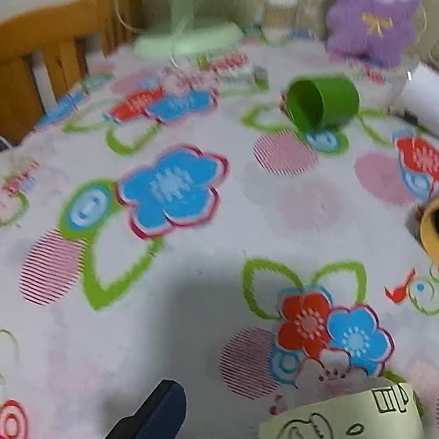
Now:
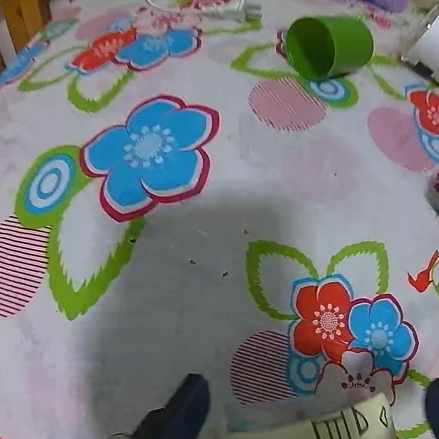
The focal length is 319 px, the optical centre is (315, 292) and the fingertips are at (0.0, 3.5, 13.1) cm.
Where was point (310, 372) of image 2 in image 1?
[290, 365]
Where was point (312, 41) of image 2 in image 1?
[307, 99]
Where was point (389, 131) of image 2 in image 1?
[375, 173]
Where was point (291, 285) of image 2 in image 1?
[278, 293]
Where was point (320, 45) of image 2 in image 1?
[313, 103]
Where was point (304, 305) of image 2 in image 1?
[289, 310]
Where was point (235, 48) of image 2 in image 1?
[245, 107]
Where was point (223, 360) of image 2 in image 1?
[216, 350]
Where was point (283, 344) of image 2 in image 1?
[268, 340]
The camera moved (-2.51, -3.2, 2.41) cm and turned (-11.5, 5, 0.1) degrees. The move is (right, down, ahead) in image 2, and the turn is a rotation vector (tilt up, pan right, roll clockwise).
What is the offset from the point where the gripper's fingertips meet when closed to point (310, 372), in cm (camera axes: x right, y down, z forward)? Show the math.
Same point in image 1: (290, 365)
Lens distortion: small
With the camera's turn undone = (290, 365) rotated by (11.5, -5, -0.1) degrees = (263, 300)
Parallax in y = 300 − 372 = -72 px
Pixels from centre = 300 − 292 = 8 px
Depth = (focal length × move down − pixels from centre × move ahead) ÷ parallax = (319 × (-3.2) − 8 × 2.41) ÷ (-72) = (-1020.8 − 19.28) ÷ (-72) = -1040.08 ÷ (-72) = 14.4 cm
Right of the camera = (x − centre x) × depth ÷ focal length = (310 − 315) × 14.4 ÷ 319 = -0.2 cm
Down from the camera = (y − centre y) × depth ÷ focal length = (372 − 292) × 14.4 ÷ 319 = 3.6 cm
From the fingertips = (right, down, depth) − fingertips = (-0.2, 3.6, 14.4) − (0.0, 3.5, 13.1) = (-0.2, 0.1, 1.3) cm
Would the fingertips close on that exact spot? maybe
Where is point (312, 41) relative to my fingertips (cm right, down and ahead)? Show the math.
Same point in image 1: (307, 99)
Lens distortion: too large to triangulate
Estimated depth ≈ 18.9 cm
Right of the camera ≈ -0.2 cm
Down from the camera ≈ -19.4 cm
From the fingertips = (right, down, depth) − fingertips = (-0.2, -19.4, 18.9) − (0.0, 3.5, 13.1) = (-0.2, -22.9, 5.8) cm
Would the fingertips close on that exact spot? no
